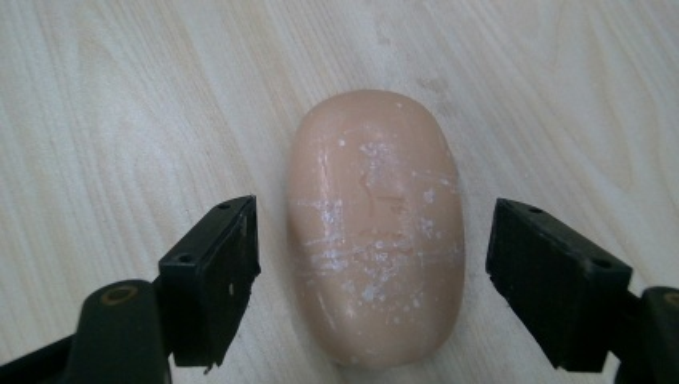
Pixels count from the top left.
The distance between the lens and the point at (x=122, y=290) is 62 mm.
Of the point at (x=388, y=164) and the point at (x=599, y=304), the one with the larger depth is the point at (x=388, y=164).
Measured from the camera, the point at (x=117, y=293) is 61 mm away.
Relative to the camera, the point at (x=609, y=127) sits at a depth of 140 mm.
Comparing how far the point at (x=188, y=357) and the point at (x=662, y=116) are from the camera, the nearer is the point at (x=188, y=357).
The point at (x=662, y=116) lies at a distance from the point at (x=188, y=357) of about 188 mm.
